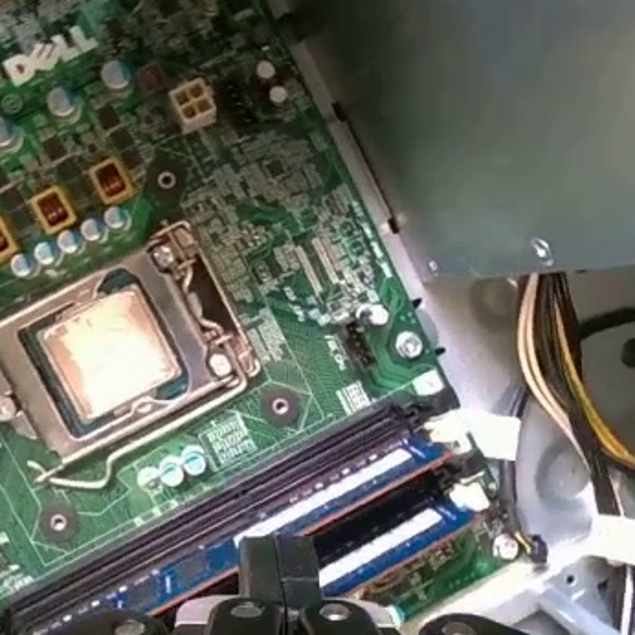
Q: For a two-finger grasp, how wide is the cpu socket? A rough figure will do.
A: ~5 centimeters.
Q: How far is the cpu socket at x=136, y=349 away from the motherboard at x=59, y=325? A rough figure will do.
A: ~2 centimeters.
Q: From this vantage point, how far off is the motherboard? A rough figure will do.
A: ~21 centimeters.
